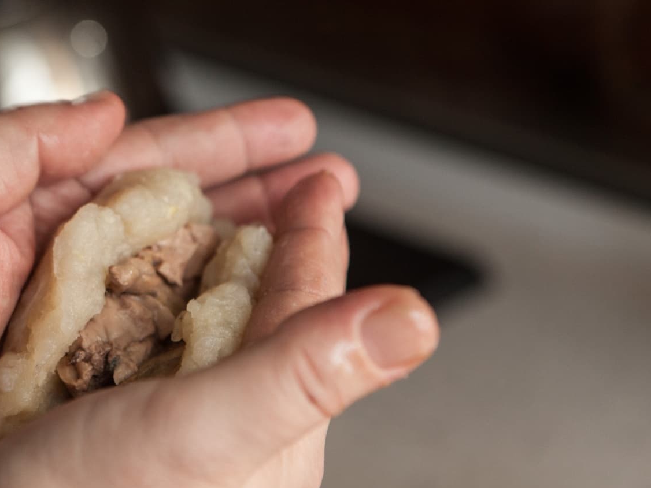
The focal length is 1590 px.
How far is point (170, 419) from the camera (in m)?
0.277
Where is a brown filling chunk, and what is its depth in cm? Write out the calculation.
Location: (137, 310)
Endpoints: (71, 392), (206, 226)
Size in pixels = √((206 − 71)² + (392 − 226)²) = 214 px
Actual size ≈ 4.8 cm
Distance = focal length × actual size / size in pixels = 1590 × 4.8 / 214 = 35.7 cm
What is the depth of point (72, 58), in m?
0.482
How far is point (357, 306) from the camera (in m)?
0.267
